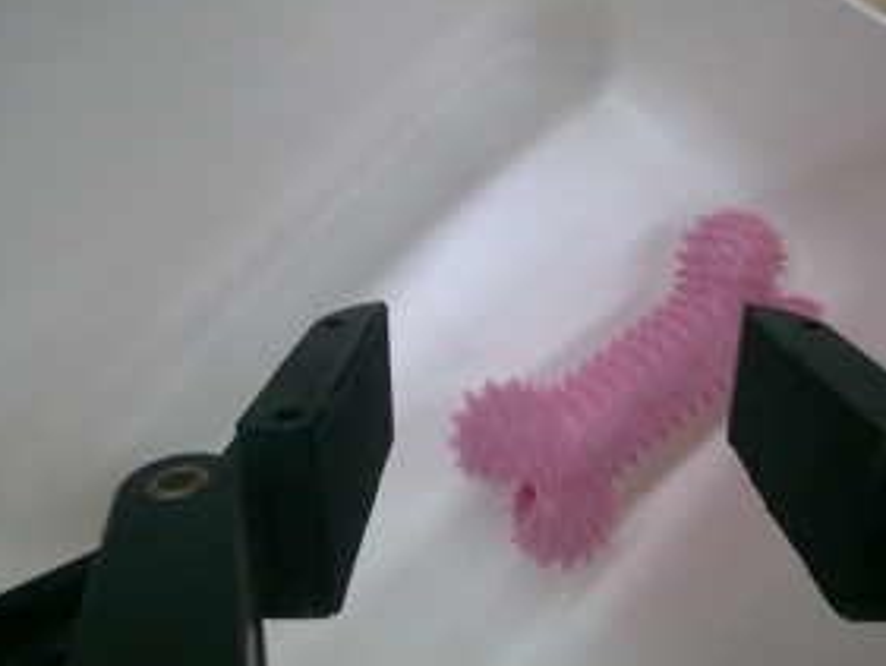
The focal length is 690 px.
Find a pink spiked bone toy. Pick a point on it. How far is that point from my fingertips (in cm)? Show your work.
Where the fingertips would meet: pixel (556, 361), depth: about 11.4 cm
Pink spiked bone toy: pixel (550, 440), depth: about 19.8 cm
Ahead = object depth - fingertip depth = 19.8 - 11.4 = 8.4 cm
Right of the fingertips: about 0.5 cm
Down from the fingertips: about 2.8 cm
Distance = sqrt(ahead^2 + right^2 + down^2) = sqrt(8.4^2 + 0.5^2 + 2.8^2) = 8.9 cm
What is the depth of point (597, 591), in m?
0.22
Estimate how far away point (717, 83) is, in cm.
22.3
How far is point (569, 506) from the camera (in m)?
0.20
